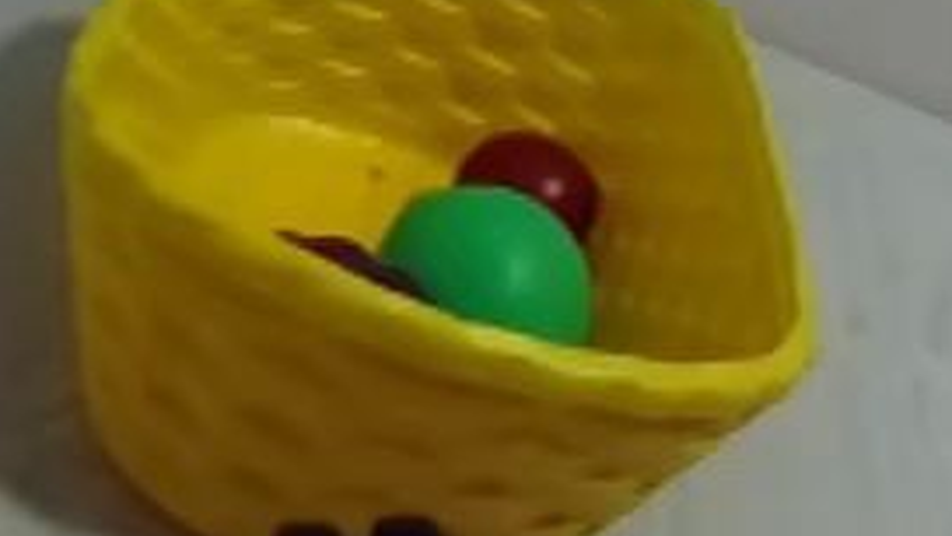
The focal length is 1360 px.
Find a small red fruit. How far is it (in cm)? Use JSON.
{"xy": [509, 152], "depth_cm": 43.2}
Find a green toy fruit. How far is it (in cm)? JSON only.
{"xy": [484, 246], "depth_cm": 36.7}
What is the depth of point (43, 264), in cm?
40.5
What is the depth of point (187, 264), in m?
0.27
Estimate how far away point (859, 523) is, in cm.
38.3
